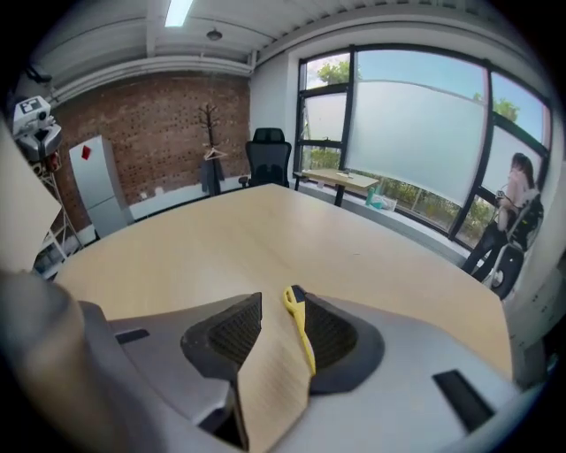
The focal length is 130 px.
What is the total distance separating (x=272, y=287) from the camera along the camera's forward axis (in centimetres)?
21.1

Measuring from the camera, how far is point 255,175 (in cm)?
152.6

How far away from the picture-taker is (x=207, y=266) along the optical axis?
0.771 feet

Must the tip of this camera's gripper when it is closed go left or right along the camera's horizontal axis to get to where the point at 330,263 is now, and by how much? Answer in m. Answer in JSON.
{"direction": "right", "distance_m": 0.107}

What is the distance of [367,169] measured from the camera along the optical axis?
158.9 centimetres

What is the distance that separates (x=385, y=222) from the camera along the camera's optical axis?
4.607 ft

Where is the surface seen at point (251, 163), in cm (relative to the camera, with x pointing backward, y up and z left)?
(-144.7, 77.8, 33.4)

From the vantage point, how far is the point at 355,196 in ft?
5.77

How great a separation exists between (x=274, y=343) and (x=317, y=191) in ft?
6.56

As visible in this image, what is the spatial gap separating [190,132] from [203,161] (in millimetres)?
643

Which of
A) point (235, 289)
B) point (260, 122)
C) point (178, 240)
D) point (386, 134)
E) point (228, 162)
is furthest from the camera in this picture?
point (228, 162)

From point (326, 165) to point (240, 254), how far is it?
7.389 ft

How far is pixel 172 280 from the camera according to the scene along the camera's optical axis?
0.20m

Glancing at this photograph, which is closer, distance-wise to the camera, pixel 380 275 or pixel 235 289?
pixel 235 289

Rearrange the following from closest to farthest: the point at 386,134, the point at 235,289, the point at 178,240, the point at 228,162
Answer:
the point at 235,289, the point at 178,240, the point at 386,134, the point at 228,162

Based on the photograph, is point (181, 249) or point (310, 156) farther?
point (310, 156)

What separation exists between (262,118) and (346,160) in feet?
6.06

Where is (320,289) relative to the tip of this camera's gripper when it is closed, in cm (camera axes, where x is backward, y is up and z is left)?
(-10.1, -4.6, -7.4)

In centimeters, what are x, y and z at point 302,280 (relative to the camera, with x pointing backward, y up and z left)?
(-22.3, -8.7, -3.9)

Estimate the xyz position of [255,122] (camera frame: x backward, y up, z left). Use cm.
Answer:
(-237.2, 228.0, 53.3)

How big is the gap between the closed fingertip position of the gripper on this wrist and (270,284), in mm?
115

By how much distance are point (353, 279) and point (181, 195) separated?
303.9cm

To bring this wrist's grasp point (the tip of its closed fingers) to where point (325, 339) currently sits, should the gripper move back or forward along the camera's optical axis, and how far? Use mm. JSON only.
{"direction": "back", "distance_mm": 25}

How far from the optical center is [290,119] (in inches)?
75.21

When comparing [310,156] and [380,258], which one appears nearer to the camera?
[380,258]

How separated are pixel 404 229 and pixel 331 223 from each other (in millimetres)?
1567

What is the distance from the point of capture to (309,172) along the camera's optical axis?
4.038 ft
